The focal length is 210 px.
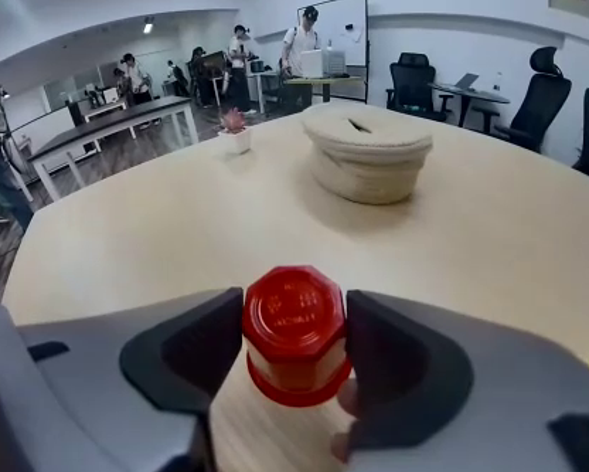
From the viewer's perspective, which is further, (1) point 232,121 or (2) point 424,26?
(2) point 424,26

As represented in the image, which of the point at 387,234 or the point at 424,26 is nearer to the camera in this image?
the point at 387,234

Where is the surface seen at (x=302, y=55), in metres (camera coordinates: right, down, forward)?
(0.075, -1.662, 1.545)

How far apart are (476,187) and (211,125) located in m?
3.822

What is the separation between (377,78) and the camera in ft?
7.046

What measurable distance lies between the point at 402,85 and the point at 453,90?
700mm

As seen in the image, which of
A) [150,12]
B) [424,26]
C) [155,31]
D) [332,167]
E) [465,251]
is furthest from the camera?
[155,31]

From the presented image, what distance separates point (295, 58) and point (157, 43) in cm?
383.4

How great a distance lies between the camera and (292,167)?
0.343m

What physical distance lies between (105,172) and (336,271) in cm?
332.6

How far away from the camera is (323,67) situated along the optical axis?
1.525 metres

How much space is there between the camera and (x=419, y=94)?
1743mm

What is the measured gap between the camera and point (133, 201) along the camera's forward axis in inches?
11.83

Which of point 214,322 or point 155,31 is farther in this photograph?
point 155,31

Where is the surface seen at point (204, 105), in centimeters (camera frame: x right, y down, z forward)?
(-227.6, -313.5, 439.1)

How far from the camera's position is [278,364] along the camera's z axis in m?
0.087

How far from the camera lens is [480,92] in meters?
1.237

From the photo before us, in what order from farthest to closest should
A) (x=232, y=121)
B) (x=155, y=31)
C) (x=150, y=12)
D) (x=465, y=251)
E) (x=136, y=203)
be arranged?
(x=155, y=31) → (x=150, y=12) → (x=232, y=121) → (x=136, y=203) → (x=465, y=251)

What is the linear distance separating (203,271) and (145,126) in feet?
16.451

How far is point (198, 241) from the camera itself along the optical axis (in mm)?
236

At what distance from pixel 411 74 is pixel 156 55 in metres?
5.118

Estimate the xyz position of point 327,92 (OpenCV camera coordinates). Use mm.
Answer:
(352, -1458, 1863)

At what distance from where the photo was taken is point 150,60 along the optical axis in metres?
3.128
